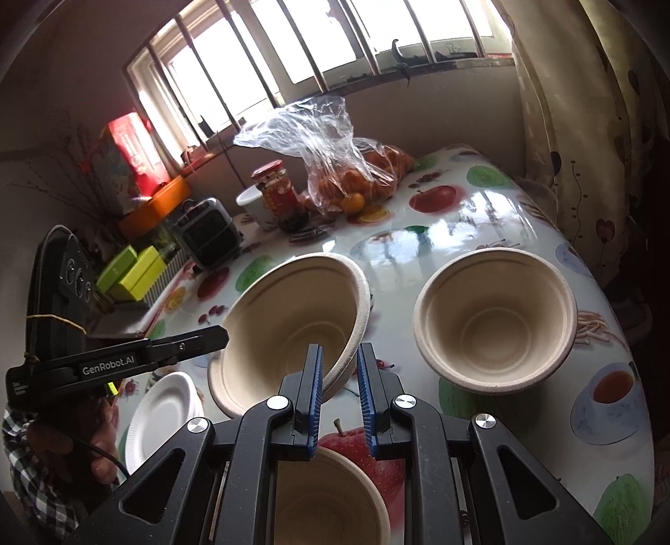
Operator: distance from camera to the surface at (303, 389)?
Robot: 86 millimetres
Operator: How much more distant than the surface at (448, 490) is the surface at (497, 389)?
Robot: 83 millimetres
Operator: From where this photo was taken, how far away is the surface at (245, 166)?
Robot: 709 millimetres
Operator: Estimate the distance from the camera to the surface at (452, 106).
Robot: 488 millimetres
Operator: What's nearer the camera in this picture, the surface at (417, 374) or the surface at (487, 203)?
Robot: the surface at (417, 374)
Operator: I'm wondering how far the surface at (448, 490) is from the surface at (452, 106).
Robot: 685 millimetres
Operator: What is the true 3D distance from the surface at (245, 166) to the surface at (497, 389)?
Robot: 792 millimetres
